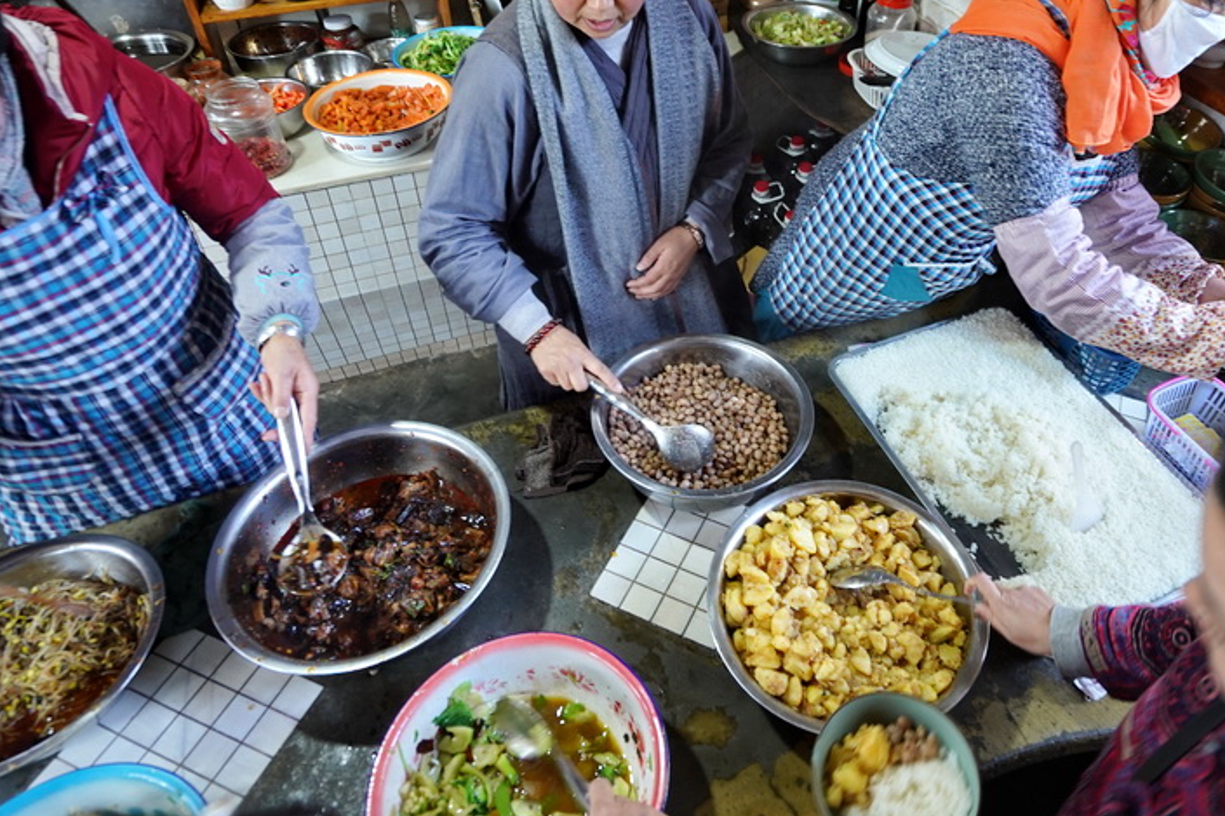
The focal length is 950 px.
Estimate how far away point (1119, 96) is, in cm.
129.4
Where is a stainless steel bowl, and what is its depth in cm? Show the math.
Location: (334, 477)
Edge pixels: (209, 609), (484, 453)
Apparent span = √((484 - 209)² + (609 - 453)²) = 316 px
True span ≈ 39.4 cm
Distance = focal length × true span / apparent span = 950 × 39.4 / 316 = 118.4 cm
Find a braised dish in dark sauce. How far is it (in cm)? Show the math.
Location: (381, 569)
Edge pixels: (258, 637), (479, 507)
Apparent span = √((479 - 258)² + (637 - 507)²) = 256 px
True span ≈ 30.1 cm
Distance = focal length × true span / apparent span = 950 × 30.1 / 256 = 111.7 cm
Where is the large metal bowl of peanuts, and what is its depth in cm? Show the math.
Location: (712, 402)
Edge pixels: (590, 420), (811, 416)
Apparent span = √((811 - 590)² + (420 - 416)²) = 221 px
True span ≈ 30.3 cm
Distance = focal length × true span / apparent span = 950 × 30.3 / 221 = 130.2 cm
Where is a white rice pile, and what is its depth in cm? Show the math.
Location: (1022, 458)
Edge pixels: (886, 343), (1185, 580)
Apparent span = √((1185 - 886)² + (580 - 343)²) = 382 px
True span ≈ 53.9 cm
Distance = focal length × true span / apparent span = 950 × 53.9 / 382 = 134.0 cm
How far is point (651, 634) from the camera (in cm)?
109.6
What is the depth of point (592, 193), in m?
1.452
